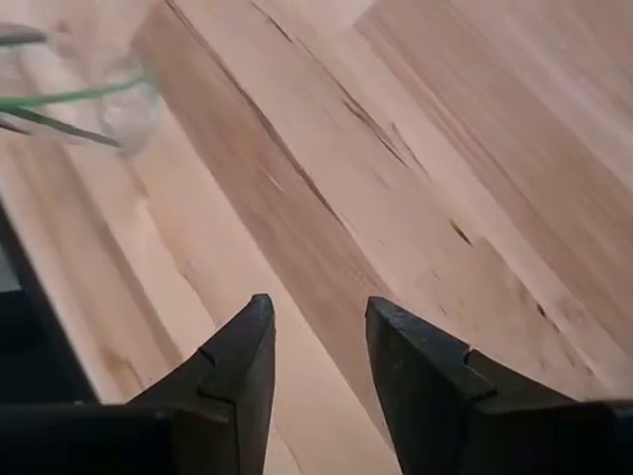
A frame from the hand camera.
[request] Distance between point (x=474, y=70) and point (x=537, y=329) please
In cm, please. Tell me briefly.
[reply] The distance is about 9.7 centimetres.
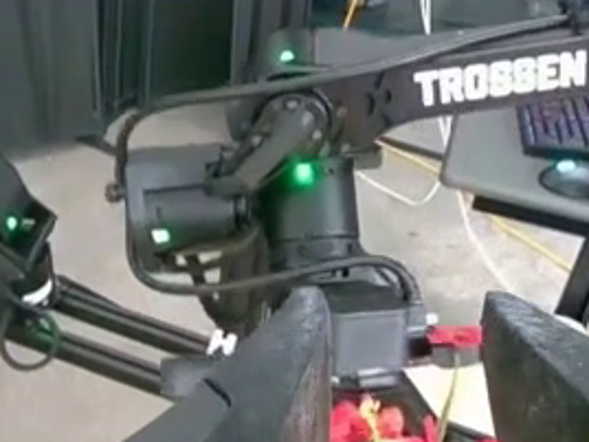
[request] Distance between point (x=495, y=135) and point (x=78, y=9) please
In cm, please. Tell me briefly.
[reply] The distance is about 171.5 centimetres.
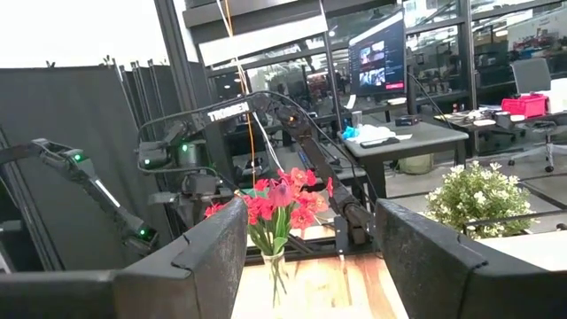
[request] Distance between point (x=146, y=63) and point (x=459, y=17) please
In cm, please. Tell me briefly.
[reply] The distance is about 344.0 centimetres.
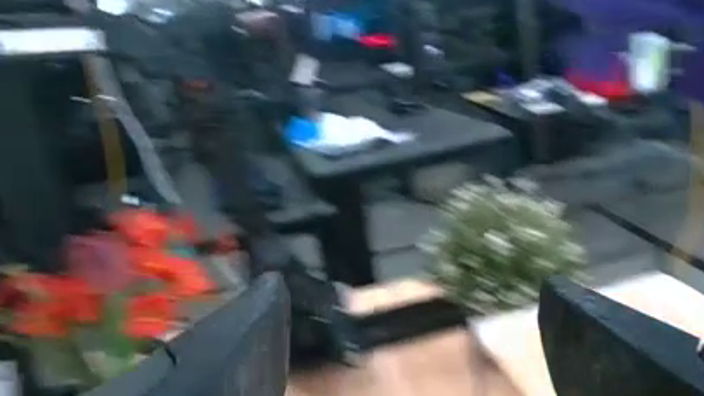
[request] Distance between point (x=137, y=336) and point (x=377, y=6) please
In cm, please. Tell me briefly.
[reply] The distance is about 92.5 centimetres.
